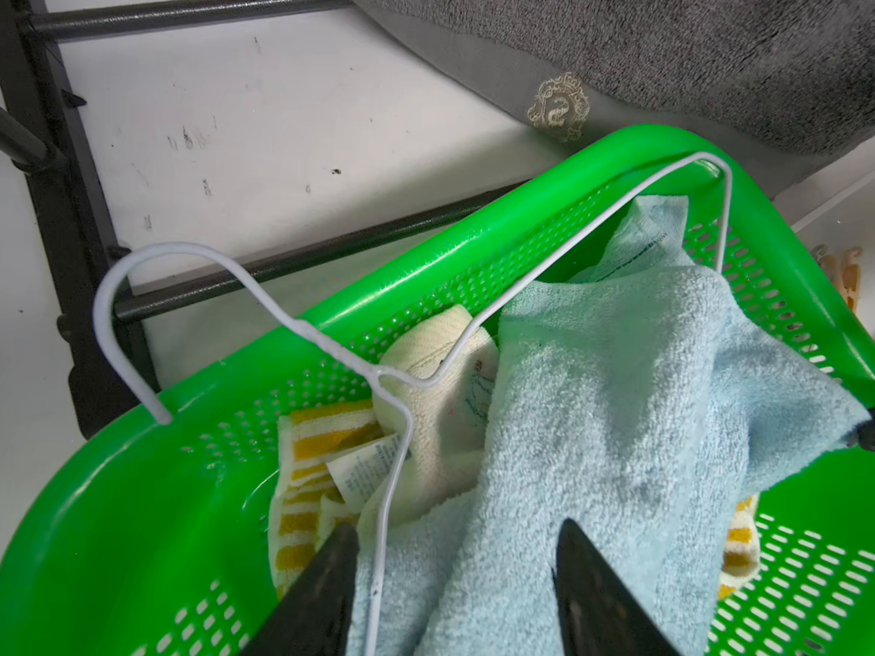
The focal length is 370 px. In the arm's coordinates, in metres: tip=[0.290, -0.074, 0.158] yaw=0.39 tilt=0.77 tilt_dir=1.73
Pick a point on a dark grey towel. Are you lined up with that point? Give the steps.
Dark grey towel: at (784, 77)
Where the gripper would land if lowered straight down: (424, 500)
Error right in the picture: about 0.207 m
Error up in the picture: about 0.214 m
Picture right, in the arm's axes = (cos(yaw), sin(yaw)) = (cos(0.39), sin(0.39)) = (0.925, 0.380)
Picture up, in the arm's axes = (-sin(yaw), cos(yaw)) = (-0.380, 0.925)
Move = error right * picture right + error up * picture up = 0.207 * (0.925, 0.380) + 0.214 * (-0.380, 0.925) = (0.110, 0.277) m
Target = tip + move = (0.290, -0.074) + (0.110, 0.277) = (0.400, 0.203) m
Length of the move = sqrt(0.110^2 + 0.277^2) = 0.298 m
Lined up (within 0.02 m)? 0.298 >= 0.02, so no
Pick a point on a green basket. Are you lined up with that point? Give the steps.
Green basket: at (134, 573)
Where the gripper would land if lowered straight down: (424, 500)
Error right in the picture: about -0.108 m
Error up in the picture: about -0.023 m
Picture right, in the arm's axes = (cos(yaw), sin(yaw)) = (cos(0.39), sin(0.39)) = (0.925, 0.380)
Picture up, in the arm's axes = (-sin(yaw), cos(yaw)) = (-0.380, 0.925)
Move = error right * picture right + error up * picture up = -0.108 * (0.925, 0.380) + (-0.023) * (-0.380, 0.925) = (-0.091, -0.062) m
Target = tip + move = (0.290, -0.074) + (-0.091, -0.062) = (0.199, -0.136) m
Length of the move = sqrt((-0.091)^2 + (-0.062)^2) = 0.110 m
Lined up (within 0.02 m)? 0.110 >= 0.02, so no
